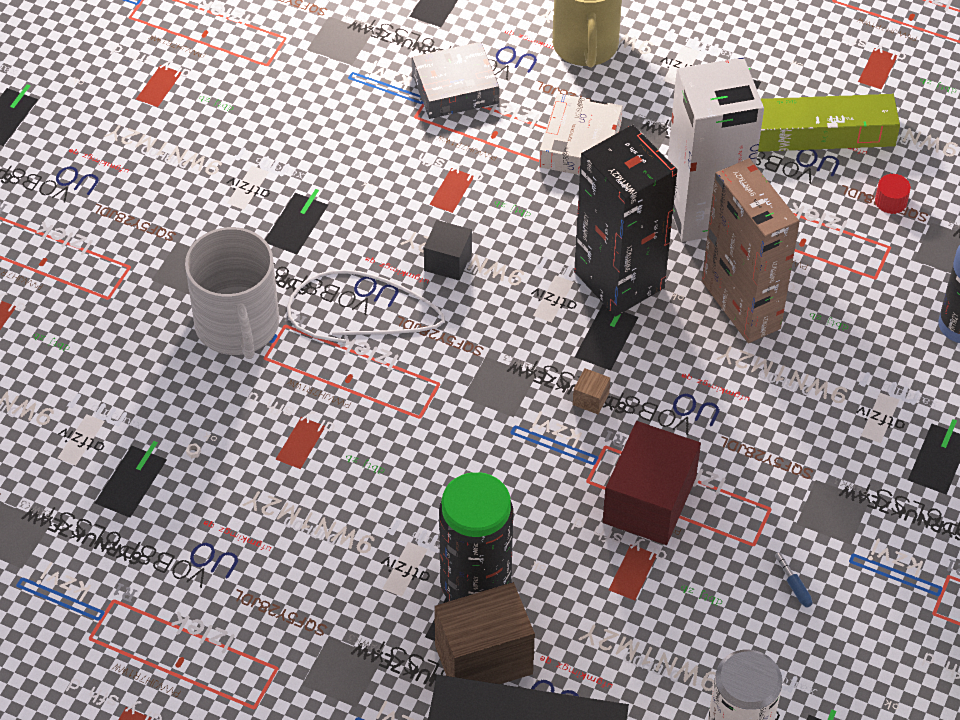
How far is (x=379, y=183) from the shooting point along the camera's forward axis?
2.69 metres

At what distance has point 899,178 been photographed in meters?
2.66

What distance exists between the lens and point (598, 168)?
2444 millimetres

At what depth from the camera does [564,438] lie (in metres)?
2.49

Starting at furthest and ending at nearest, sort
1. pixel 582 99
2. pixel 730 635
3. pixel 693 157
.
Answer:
pixel 582 99
pixel 693 157
pixel 730 635

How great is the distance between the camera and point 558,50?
279.2 centimetres

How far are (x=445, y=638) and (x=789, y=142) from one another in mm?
755

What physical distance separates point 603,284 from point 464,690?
1.749 ft

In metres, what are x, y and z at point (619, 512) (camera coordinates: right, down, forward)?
(0.137, 0.149, 2.406)

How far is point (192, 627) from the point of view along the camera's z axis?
2.37 meters

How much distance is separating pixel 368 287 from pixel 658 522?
431mm

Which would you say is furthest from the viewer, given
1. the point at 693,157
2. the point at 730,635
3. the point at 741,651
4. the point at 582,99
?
the point at 582,99

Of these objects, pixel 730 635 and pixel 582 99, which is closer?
pixel 730 635

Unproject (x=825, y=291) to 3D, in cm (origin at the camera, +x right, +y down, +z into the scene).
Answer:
(36.6, -7.3, 260.3)

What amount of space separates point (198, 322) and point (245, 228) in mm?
159

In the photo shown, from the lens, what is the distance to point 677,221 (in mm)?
2643

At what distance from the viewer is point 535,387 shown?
2.53 m

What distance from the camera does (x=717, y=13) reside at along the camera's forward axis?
283.7 centimetres

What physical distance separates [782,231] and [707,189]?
0.17m

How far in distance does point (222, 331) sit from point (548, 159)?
0.42 metres

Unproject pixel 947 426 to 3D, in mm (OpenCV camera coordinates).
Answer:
(477, 68, 2504)

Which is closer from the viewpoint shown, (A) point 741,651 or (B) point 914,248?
(A) point 741,651

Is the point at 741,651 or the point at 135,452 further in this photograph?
the point at 135,452
